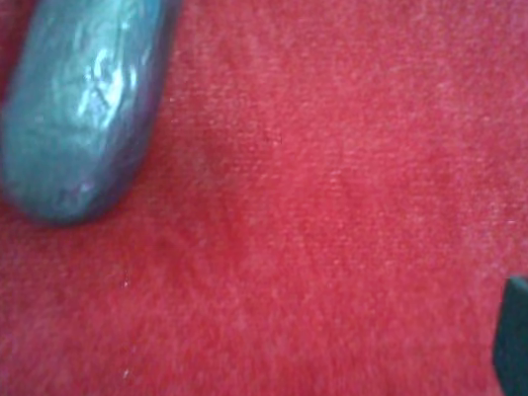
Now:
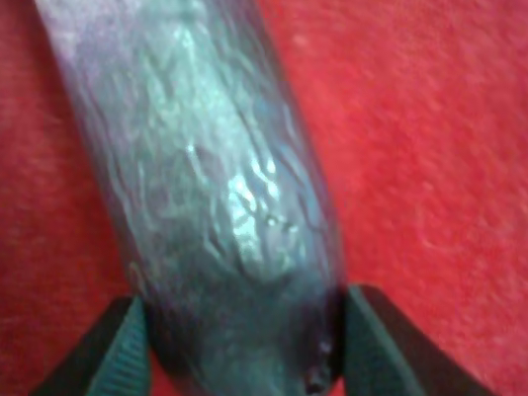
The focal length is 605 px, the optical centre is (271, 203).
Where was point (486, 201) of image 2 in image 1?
[381, 54]
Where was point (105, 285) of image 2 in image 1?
hidden
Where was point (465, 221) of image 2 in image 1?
[366, 68]
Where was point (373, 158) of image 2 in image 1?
[300, 20]
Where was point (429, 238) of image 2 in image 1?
[341, 80]
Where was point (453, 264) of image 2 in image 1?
[358, 100]
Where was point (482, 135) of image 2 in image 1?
[377, 4]
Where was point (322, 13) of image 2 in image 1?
out of view
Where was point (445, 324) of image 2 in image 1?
[354, 145]
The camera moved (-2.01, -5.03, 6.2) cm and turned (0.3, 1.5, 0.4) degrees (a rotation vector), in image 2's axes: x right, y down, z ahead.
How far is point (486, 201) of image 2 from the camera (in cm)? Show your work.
Match in image 1: (381, 54)
Lens distortion: small
With the camera's turn undone = (381, 54) rotated by (-0.3, -1.5, -0.4) degrees = (364, 57)
Shift in y = 57 − 201 = -144 px
Pixels from centre = 57 − 203 = -146 px
Depth = (focal length × move down − pixels from centre × move ahead) ÷ shift = (605 × (-5.03) − (-146) × 6.2) ÷ (-144) = (-3043.15 − (-905.2)) ÷ (-144) = -2137.95 ÷ (-144) = 14.8 cm
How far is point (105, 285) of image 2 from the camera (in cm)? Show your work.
Match in image 1: hidden, so can't triangulate
Depth ≈ 14.6 cm
